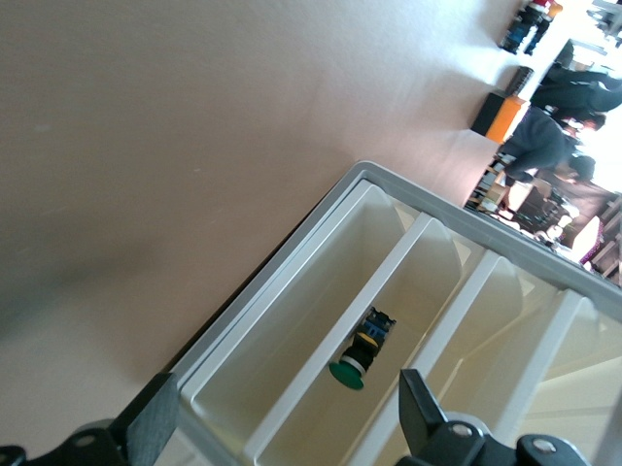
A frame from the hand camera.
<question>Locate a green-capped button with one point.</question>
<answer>(362, 352)</answer>
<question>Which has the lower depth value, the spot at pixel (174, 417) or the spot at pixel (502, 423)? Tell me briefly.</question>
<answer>Closer: the spot at pixel (174, 417)</answer>
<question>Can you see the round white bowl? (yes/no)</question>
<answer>no</answer>
